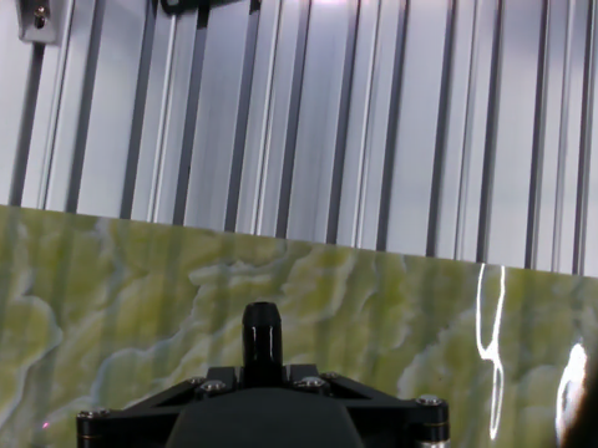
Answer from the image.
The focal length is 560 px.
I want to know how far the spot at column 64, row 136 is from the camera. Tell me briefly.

Roughly 0.422 m.

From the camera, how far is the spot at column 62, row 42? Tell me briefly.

0.428 m.

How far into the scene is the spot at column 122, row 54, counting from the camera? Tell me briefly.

Roughly 0.434 m.

